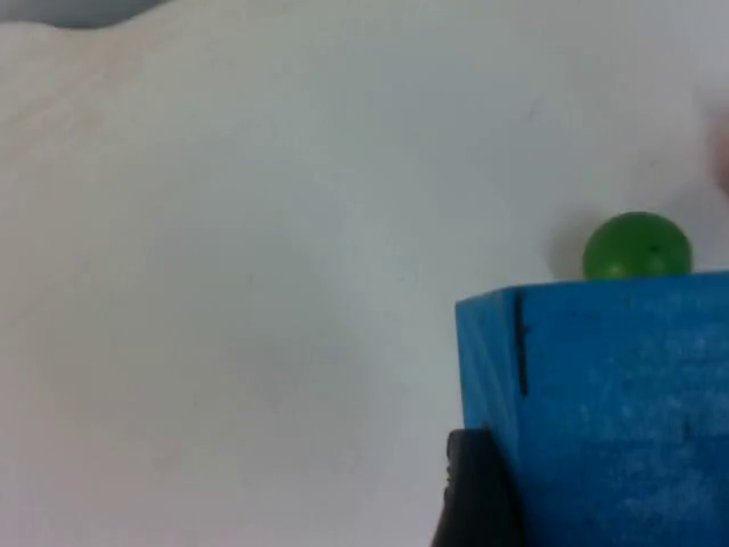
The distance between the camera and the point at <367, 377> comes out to 312 mm.
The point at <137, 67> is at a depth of 345 mm.
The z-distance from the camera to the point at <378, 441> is 305 mm.
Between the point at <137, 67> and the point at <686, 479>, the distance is 327 mm.
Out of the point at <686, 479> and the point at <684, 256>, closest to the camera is the point at <686, 479>.
